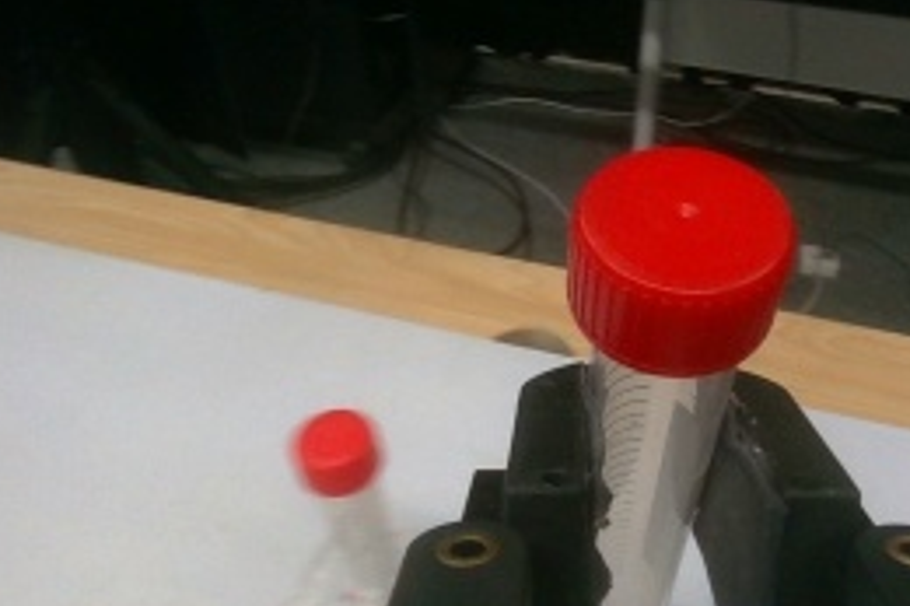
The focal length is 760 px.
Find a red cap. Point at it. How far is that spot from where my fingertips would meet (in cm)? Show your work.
Where the fingertips would meet: at (633, 450), depth ≈ 11.2 cm
Red cap: at (680, 225), depth ≈ 6.8 cm
Forward = object depth − fingertip depth = 6.8 − 11.2 = -4.4 cm
Right of the fingertips ≈ 0.1 cm
Down from the fingertips ≈ -2.3 cm
Straight-line distance = √(forward² + right² + down²) = √((-4.4)² + 0.1² + (-2.3)²) = 5.0 cm
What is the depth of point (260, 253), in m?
0.485
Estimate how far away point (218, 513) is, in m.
0.322
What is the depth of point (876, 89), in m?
1.479
